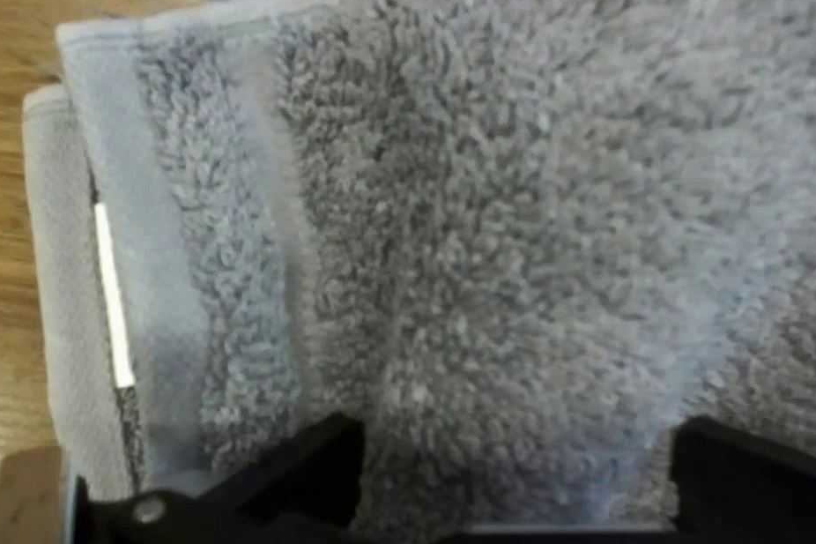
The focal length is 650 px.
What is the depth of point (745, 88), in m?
0.125
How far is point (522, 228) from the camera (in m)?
0.129
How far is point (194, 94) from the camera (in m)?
0.136
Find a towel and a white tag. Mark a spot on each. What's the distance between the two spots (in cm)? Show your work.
Towel: pixel (522, 225), depth ≈ 12.9 cm
White tag: pixel (111, 291), depth ≈ 14.2 cm
Gap in the image plane ≈ 8.8 cm
Depth gap = 14.2 - 12.9 = 1.3 cm
Distance = √(gap in the image plane² + depth gap²) = √(8.8² + 1.3²) = 8.9 cm
